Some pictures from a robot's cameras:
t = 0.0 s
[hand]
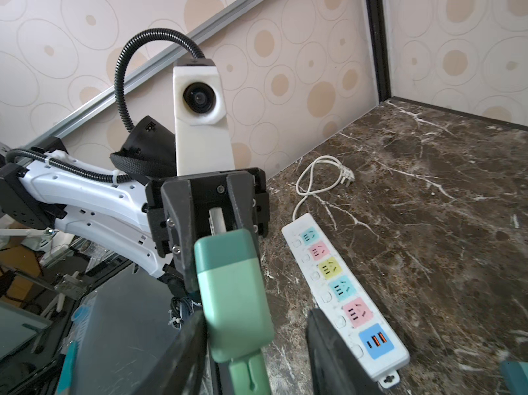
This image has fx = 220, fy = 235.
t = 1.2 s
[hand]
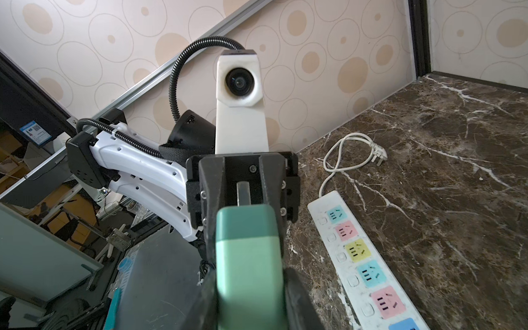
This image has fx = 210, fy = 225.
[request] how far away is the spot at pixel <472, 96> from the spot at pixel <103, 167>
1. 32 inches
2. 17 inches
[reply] 1
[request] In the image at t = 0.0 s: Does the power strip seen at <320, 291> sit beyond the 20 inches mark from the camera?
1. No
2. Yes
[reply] 1
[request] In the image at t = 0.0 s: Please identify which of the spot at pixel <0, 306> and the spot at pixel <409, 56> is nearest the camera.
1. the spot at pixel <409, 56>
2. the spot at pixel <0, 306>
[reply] 1
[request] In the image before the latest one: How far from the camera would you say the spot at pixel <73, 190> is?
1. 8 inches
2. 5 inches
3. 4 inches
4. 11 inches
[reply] 4
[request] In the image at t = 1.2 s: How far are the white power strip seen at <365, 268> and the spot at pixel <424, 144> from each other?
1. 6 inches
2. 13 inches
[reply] 2
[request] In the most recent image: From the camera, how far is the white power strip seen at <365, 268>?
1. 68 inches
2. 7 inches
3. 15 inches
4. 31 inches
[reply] 3
